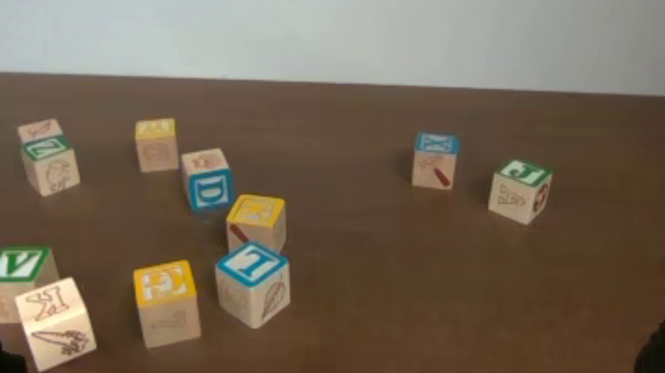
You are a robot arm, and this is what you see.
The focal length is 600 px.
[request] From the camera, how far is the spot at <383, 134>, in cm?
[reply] 54.6 cm
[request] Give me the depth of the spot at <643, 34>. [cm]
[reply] 59.7 cm
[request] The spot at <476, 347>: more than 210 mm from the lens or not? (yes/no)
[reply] yes
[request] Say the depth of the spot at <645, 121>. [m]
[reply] 0.579 m
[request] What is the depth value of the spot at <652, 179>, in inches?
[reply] 19.3 in
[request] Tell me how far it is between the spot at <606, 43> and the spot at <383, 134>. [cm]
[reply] 25.3 cm
